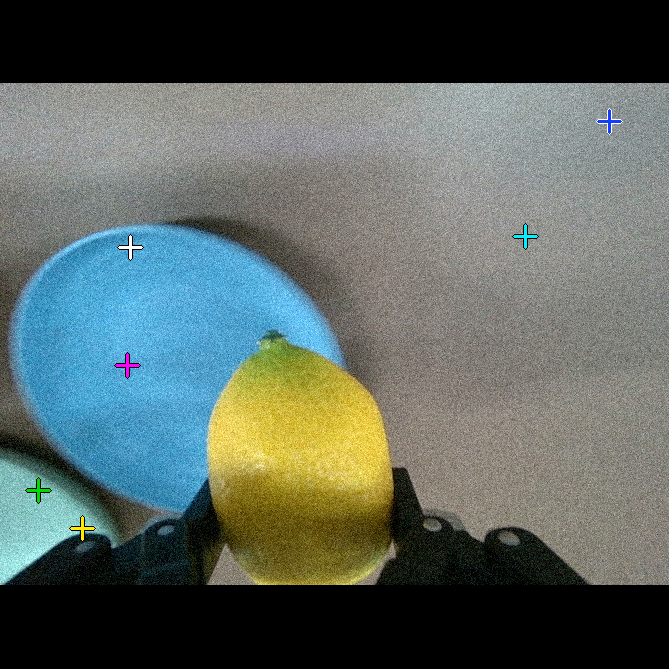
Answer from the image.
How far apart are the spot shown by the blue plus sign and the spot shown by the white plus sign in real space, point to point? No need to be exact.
roughly 25 centimeters
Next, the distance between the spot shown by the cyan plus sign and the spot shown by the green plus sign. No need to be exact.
roughly 37 centimeters
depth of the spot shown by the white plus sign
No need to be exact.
roughly 22 centimeters
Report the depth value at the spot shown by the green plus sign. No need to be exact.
roughly 29 centimeters
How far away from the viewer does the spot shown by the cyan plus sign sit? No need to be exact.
roughly 22 centimeters
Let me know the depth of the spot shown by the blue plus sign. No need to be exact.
roughly 19 centimeters
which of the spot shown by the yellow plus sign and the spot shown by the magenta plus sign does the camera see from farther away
the spot shown by the yellow plus sign
